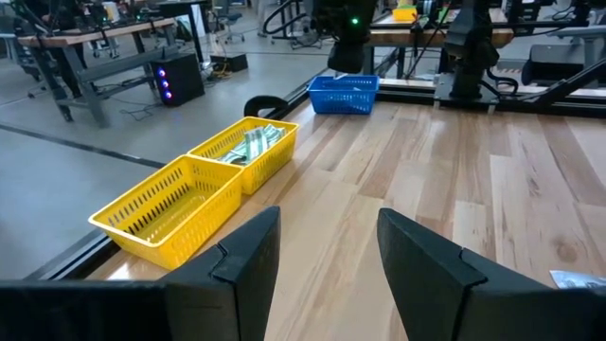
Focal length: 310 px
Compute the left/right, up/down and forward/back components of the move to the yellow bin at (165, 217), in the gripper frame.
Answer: 20.2 cm to the left / 14.3 cm down / 27.4 cm forward
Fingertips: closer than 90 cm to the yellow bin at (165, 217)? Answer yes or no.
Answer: yes
